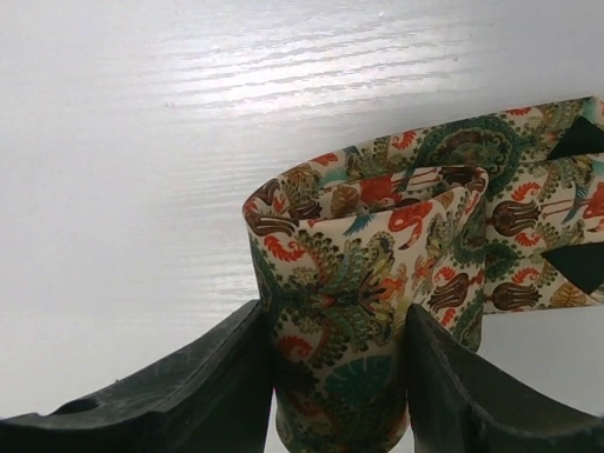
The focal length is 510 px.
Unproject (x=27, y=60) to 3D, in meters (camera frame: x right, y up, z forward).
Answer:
(-0.105, 0.064, 0.212)

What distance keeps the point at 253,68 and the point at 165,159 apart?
0.050 meters

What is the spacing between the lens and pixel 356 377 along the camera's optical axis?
0.123 meters

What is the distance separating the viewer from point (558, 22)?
0.174m

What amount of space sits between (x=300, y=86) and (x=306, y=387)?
0.377 feet

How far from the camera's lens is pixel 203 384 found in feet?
0.283

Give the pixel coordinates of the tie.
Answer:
(366, 248)

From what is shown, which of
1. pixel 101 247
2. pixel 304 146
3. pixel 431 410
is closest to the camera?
pixel 431 410

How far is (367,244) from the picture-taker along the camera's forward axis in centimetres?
11.3

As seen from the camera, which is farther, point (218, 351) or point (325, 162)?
point (325, 162)

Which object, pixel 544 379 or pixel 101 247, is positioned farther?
pixel 101 247

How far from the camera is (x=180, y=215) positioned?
0.703 ft

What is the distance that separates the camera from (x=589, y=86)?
17.6 cm

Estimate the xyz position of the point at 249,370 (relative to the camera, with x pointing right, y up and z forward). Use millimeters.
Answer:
(-12, -32, 113)

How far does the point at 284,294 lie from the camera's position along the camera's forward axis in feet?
0.395

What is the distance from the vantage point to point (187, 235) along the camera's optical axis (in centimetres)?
21.6

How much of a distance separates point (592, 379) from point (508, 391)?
153 millimetres

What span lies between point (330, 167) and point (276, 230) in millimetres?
51
